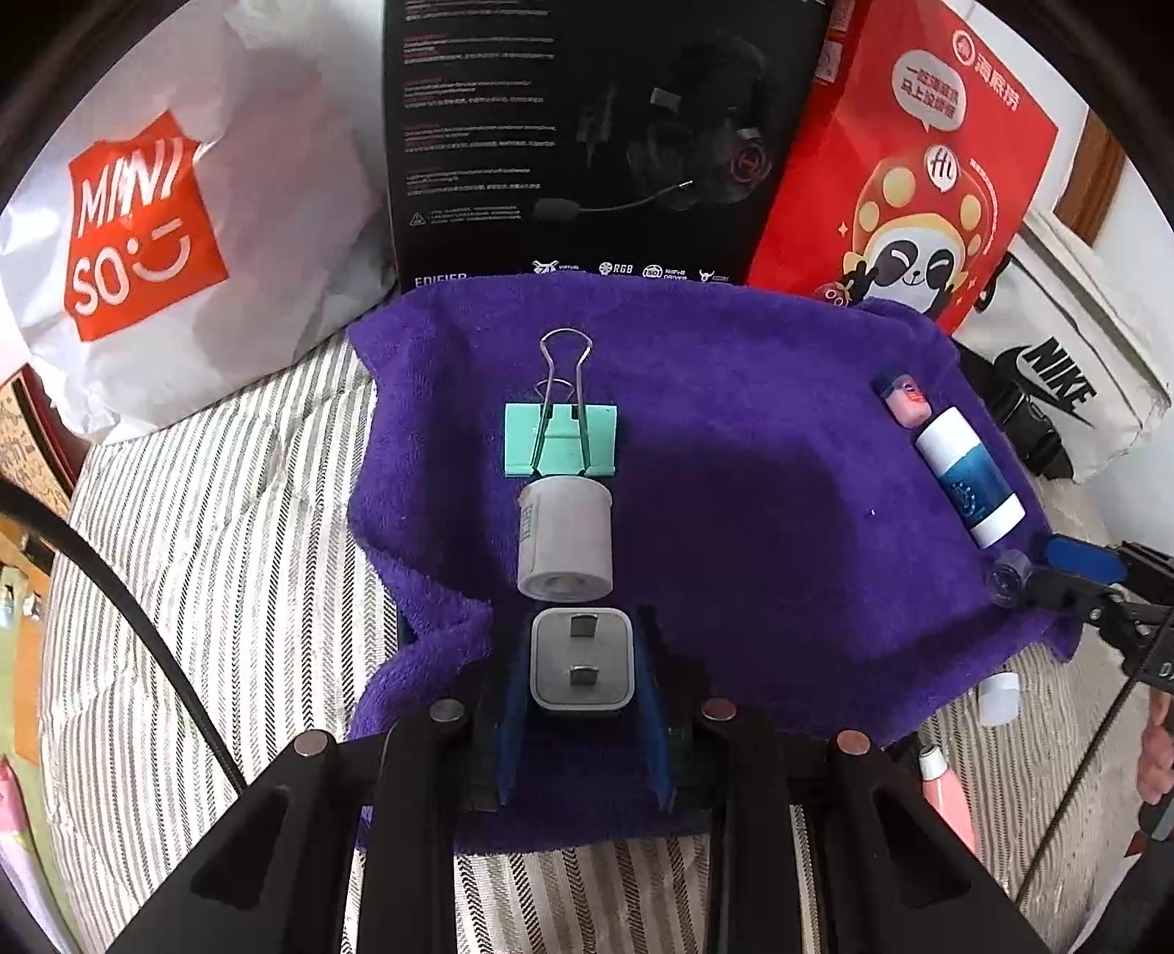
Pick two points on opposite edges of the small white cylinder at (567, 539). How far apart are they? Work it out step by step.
Real span: about 2.7 cm
Edges: (519, 539), (610, 539)
Span in pixels = 610 - 519 = 91 px
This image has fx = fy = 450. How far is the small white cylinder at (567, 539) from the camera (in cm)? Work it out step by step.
Depth = focal length * real span / span in pixels = 450 * 2.7 / 91 = 13.4 cm
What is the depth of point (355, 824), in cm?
6.0
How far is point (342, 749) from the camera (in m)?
0.07
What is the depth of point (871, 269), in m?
0.21
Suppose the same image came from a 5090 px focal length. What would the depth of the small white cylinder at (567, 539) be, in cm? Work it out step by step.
Depth = focal length * real span / span in pixels = 5090 * 2.7 / 91 = 151.0 cm
